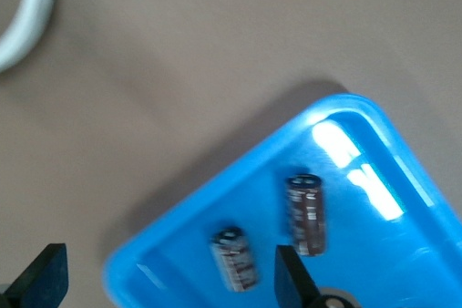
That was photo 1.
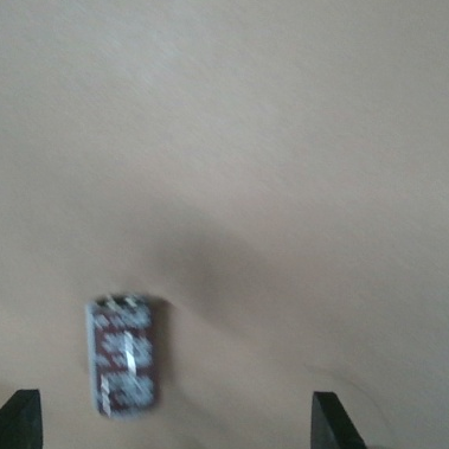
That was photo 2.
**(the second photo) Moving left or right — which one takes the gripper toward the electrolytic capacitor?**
Left

